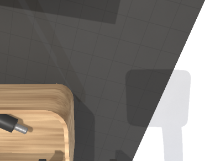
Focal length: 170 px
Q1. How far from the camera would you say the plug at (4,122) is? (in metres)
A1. About 0.121 metres.

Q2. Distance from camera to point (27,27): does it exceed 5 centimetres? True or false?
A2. true

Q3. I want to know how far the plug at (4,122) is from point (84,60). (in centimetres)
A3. Close to 7.8 centimetres.

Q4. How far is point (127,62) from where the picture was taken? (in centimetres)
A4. Approximately 13.5 centimetres.

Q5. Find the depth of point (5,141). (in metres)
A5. I'd say 0.137 metres.

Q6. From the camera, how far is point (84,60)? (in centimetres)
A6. Its depth is about 13.0 centimetres.

